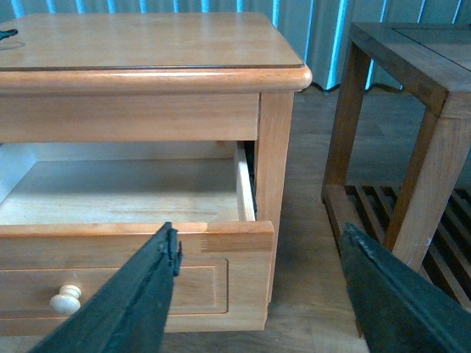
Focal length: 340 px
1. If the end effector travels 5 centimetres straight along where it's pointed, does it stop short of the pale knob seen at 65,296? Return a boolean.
true
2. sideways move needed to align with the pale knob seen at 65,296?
Maybe 15.1 centimetres left.
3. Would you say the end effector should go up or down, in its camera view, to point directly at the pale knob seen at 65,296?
Down, in the image.
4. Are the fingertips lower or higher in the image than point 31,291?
In the image, the fingertips appear higher than point 31,291.
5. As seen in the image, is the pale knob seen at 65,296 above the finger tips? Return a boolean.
False.
